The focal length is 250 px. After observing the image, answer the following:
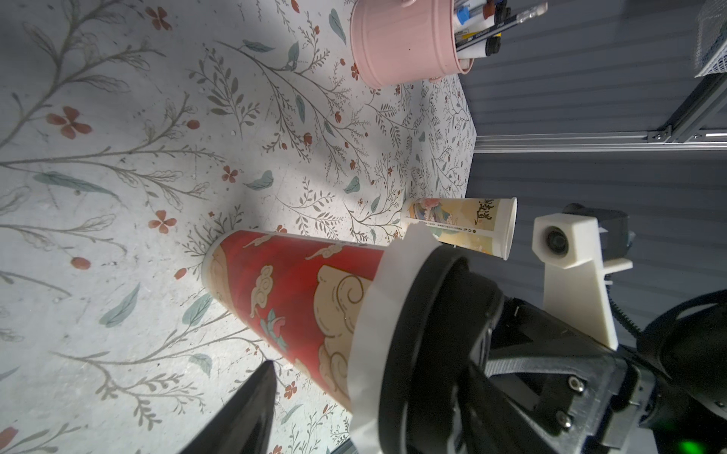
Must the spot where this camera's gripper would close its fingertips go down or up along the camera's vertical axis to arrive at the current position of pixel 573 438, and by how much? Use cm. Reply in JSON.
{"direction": "down", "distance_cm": 5.0}

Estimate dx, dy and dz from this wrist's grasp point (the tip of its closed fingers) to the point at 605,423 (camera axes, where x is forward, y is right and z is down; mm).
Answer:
(29, 118, 39)

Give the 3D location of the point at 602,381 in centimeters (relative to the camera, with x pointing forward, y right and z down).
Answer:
(12.4, 11.7, 7.1)

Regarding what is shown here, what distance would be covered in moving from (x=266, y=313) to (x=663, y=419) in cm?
20.4

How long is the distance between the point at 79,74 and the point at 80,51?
0.035ft

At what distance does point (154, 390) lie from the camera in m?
0.18

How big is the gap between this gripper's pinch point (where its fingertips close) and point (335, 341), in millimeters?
16

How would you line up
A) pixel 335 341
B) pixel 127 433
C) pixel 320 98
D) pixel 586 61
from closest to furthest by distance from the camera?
pixel 335 341 → pixel 127 433 → pixel 320 98 → pixel 586 61

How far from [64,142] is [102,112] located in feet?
0.07

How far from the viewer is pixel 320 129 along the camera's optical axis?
26.9 centimetres

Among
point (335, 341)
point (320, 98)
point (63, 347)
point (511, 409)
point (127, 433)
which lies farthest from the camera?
point (320, 98)

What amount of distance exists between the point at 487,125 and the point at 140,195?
2.733ft

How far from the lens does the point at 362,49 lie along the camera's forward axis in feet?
0.94

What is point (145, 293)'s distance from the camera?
0.16m

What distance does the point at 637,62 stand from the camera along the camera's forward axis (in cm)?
46.4

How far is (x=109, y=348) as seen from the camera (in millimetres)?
154

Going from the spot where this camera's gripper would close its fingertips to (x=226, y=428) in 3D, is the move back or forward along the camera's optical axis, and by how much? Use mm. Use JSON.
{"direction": "back", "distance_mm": 31}

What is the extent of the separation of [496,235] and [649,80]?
48.0cm

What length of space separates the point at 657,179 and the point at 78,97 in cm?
98.7

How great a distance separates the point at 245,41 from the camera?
0.635 ft

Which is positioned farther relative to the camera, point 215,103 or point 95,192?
point 215,103

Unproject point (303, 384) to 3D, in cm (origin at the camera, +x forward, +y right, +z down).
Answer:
(30.1, -6.9, 17.4)

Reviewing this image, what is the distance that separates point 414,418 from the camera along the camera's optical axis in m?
0.08

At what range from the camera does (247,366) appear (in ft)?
0.77

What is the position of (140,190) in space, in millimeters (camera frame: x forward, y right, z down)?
(156, -136, -21)

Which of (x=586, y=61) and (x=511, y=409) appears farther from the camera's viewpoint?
(x=586, y=61)
